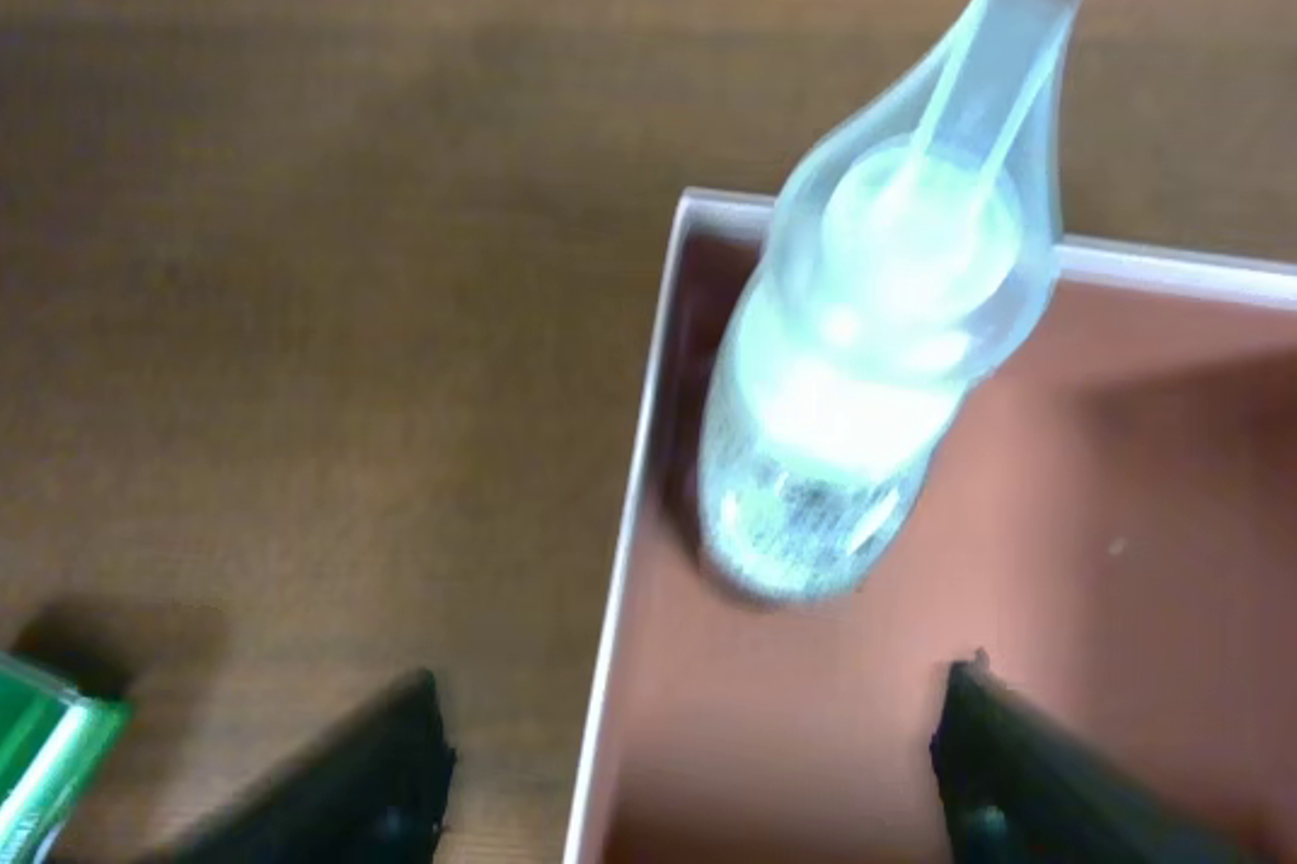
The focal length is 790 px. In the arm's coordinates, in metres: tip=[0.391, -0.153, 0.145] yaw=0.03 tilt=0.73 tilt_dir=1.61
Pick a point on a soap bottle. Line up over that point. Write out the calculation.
Soap bottle: pixel (898, 291)
Going straight down, the gripper lands at: (701, 676)
Gap right in the image ≈ 0.025 m
Gap up in the image ≈ 0.049 m
Image right, in the arm's axes = (cos(yaw), sin(yaw)) = (cos(0.03), sin(0.03)) = (1.000, 0.030)
Image up, in the arm's axes = (-sin(yaw), cos(yaw)) = (-0.030, 1.000)
Move = gap right · image right + gap up · image up = 0.025 · (1.000, 0.030) + 0.049 · (-0.030, 1.000) = (0.024, 0.050) m
New position = tip + move = (0.391, -0.153) + (0.024, 0.050) = (0.415, -0.103) m
Length of the move = √(0.024² + 0.050²) = 0.055 m
Lined up before the move (within 0.02 m)? 0.055 ≥ 0.02, so no
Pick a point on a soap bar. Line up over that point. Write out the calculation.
Soap bar: pixel (15, 732)
Going straight down, the gripper lands at: (701, 676)
Gap right in the image ≈ -0.183 m
Gap up in the image ≈ -0.016 m
Image right, in the arm's axes = (cos(yaw), sin(yaw)) = (cos(0.03), sin(0.03)) = (1.000, 0.030)
Image up, in the arm's axes = (-sin(yaw), cos(yaw)) = (-0.030, 1.000)
Move = gap right · image right + gap up · image up = -0.183 · (1.000, 0.030) + (-0.016) · (-0.030, 1.000) = (-0.183, -0.021) m
New position = tip + move = (0.391, -0.153) + (-0.183, -0.021) = (0.208, -0.174) m
Length of the move = √((-0.183)² + (-0.021)²) = 0.184 m
Lined up before the move (within 0.02 m)? 0.184 ≥ 0.02, so no
